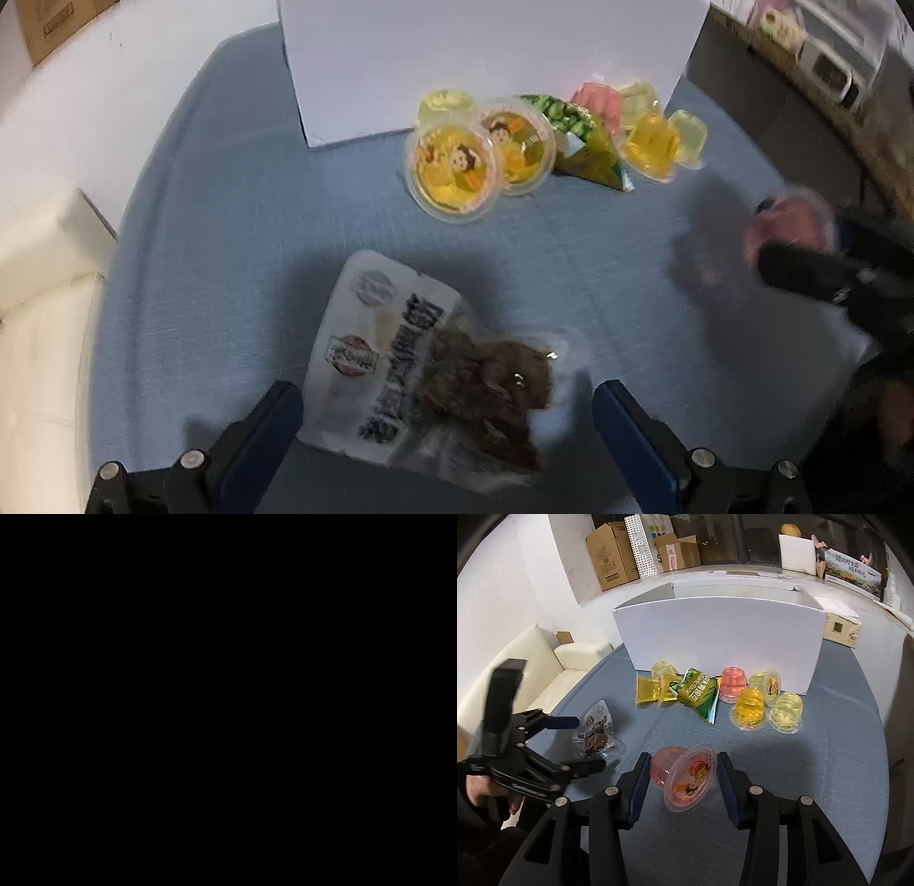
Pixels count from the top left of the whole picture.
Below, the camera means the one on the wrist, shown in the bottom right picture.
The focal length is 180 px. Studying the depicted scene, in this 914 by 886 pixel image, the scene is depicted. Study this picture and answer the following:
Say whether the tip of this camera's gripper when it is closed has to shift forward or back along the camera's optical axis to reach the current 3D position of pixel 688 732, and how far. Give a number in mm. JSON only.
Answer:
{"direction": "forward", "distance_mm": 70}

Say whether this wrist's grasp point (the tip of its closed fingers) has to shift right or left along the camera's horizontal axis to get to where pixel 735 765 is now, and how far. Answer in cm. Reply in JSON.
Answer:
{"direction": "right", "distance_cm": 5.2}

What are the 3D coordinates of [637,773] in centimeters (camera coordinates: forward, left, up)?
(9.0, 2.5, -3.4)

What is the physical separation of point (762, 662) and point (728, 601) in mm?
85

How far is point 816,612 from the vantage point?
115 mm

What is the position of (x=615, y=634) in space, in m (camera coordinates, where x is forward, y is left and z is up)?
(0.744, 0.321, 0.372)

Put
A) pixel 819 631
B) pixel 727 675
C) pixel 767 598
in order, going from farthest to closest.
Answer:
pixel 767 598, pixel 727 675, pixel 819 631

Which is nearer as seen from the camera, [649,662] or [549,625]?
[649,662]

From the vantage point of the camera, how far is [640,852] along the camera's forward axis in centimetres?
12.0

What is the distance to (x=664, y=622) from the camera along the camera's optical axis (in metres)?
0.21

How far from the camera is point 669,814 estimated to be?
0.14 metres

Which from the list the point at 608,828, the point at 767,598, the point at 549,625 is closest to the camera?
the point at 608,828

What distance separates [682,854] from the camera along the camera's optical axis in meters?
0.12

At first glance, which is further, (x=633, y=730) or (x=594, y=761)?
(x=633, y=730)

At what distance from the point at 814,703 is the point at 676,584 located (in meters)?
0.37

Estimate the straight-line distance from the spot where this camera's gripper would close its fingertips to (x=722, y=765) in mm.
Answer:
38

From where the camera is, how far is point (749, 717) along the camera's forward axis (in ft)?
0.59

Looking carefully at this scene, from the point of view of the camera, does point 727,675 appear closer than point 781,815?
No

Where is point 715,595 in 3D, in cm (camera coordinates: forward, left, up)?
(32.1, -7.3, 25.5)

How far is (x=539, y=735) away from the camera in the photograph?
25.1 centimetres

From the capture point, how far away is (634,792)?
0.07 metres

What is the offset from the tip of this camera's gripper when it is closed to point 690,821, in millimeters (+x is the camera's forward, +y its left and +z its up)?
(7, -6, -61)

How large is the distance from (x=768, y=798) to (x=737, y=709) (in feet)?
0.43

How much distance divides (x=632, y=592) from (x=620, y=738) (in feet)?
1.92

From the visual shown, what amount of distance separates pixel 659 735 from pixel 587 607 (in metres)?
0.85

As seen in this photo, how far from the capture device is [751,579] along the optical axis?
0.26 metres

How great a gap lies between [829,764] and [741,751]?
10.5cm
